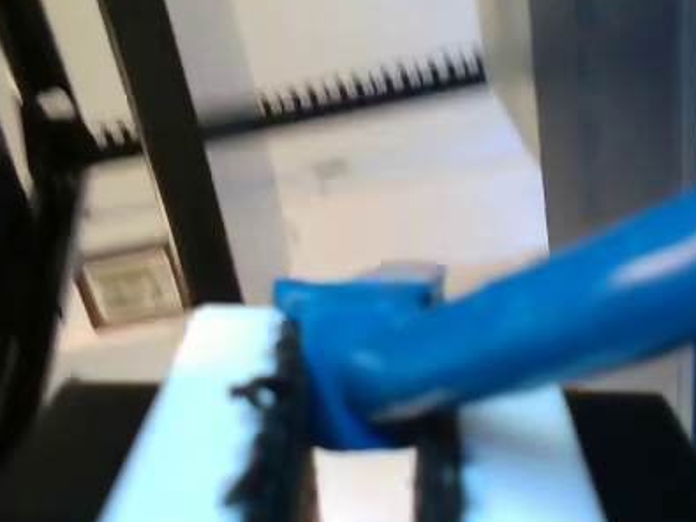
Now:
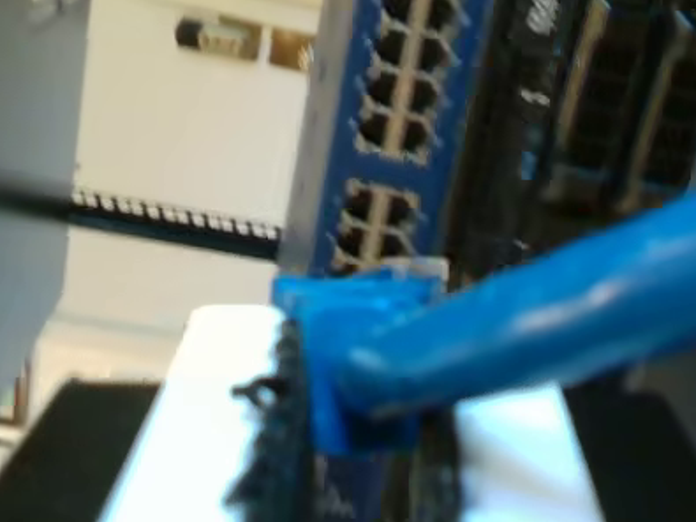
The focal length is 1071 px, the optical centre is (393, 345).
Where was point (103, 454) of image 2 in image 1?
on the gripper
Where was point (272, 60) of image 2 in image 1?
out of view
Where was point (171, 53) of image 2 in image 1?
out of view
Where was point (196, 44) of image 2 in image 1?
out of view
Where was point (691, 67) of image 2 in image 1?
out of view
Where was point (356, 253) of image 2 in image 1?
out of view
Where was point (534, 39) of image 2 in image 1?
out of view
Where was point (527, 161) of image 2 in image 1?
out of view
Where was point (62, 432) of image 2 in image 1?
on the gripper
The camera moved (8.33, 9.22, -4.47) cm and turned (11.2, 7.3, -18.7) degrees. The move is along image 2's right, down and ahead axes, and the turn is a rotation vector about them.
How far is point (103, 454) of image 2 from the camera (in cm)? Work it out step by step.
Match in image 1: it moves with the camera, so can't triangulate
Estimated depth ≈ 8.1 cm
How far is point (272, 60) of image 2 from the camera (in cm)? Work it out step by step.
Match in image 1: out of view, so can't triangulate
Estimated depth ≈ 261.2 cm
